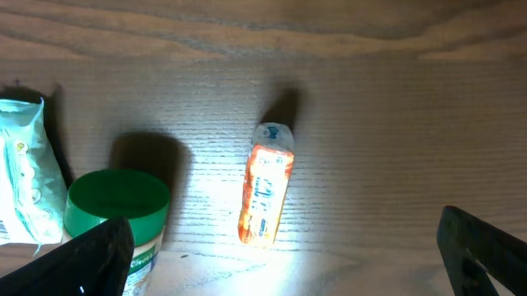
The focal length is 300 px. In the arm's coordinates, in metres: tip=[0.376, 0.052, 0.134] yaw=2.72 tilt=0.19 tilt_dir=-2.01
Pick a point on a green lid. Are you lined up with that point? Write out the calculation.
Green lid: at (109, 193)
Spot straight below the gripper: (278, 146)
Offset right in the picture ≈ -0.116 m
Offset up in the picture ≈ -0.038 m
Picture right, in the arm's axes = (cos(yaw), sin(yaw)) = (cos(2.72), sin(2.72)) = (-0.912, 0.409)
Picture up, in the arm's axes = (-sin(yaw), cos(yaw)) = (-0.409, -0.912)
Move = offset right × picture right + offset up × picture up = -0.116 × (-0.912, 0.409) + (-0.038) × (-0.409, -0.912) = (0.121, -0.013) m
New position = tip + move = (0.376, 0.052) + (0.121, -0.013) = (0.497, 0.039) m
Distance to move = √(0.121² + (-0.013)²) = 0.122 m
Lined up (within 0.02 m)? 0.122 ≥ 0.02, so no
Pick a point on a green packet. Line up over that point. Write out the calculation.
Green packet: at (24, 192)
Spot straight below the gripper: (278, 146)
Offset right in the picture ≈ -0.188 m
Offset up in the picture ≈ -0.044 m
Picture right, in the arm's axes = (cos(yaw), sin(yaw)) = (cos(2.72), sin(2.72)) = (-0.912, 0.409)
Picture up, in the arm's axes = (-sin(yaw), cos(yaw)) = (-0.409, -0.912)
Move = offset right × picture right + offset up × picture up = -0.188 × (-0.912, 0.409) + (-0.044) × (-0.409, -0.912) = (0.189, -0.037) m
New position = tip + move = (0.376, 0.052) + (0.189, -0.037) = (0.565, 0.015) m
Distance to move = √(0.189² + (-0.037)²) = 0.193 m
Already lined up (within 0.02 m)? 0.193 ≥ 0.02, so no
